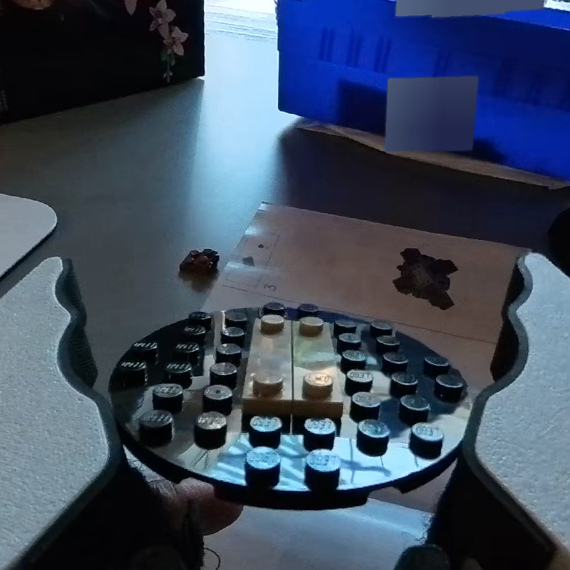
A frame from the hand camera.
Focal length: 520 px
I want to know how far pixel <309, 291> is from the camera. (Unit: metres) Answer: approx. 0.277 metres
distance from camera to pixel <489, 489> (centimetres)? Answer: approx. 6.8 centimetres
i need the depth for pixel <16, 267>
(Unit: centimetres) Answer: approx. 27.4 centimetres
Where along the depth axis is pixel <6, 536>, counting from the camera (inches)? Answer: approx. 2.5 inches
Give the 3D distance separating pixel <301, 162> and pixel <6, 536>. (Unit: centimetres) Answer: approx. 37.3 centimetres
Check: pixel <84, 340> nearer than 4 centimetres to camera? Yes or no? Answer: no
